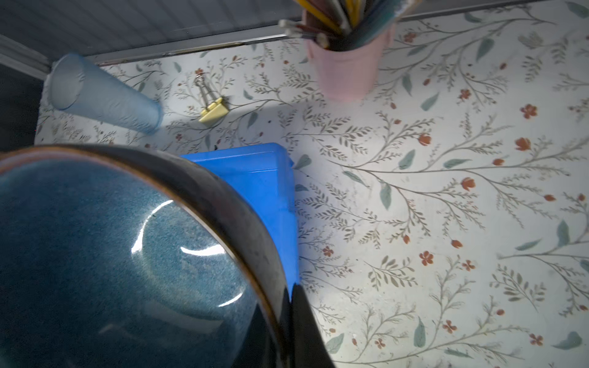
The estimated depth of the surface at (x=329, y=133) from the camera is 32.6 cm.
Between the surface at (x=265, y=172) and the surface at (x=395, y=237), the lens is nearest to the surface at (x=395, y=237).
The surface at (x=223, y=90) sits 39.0 cm from the camera.
The camera is separated from the surface at (x=335, y=327) by 29.6 cm.
The surface at (x=223, y=90) lies at a distance from the surface at (x=395, y=237) of about 36.9 cm.
Looking through the camera, the surface at (x=340, y=103) is about 32.5 cm away.
The surface at (x=514, y=262) has a depth from the camera of 24.7 cm.
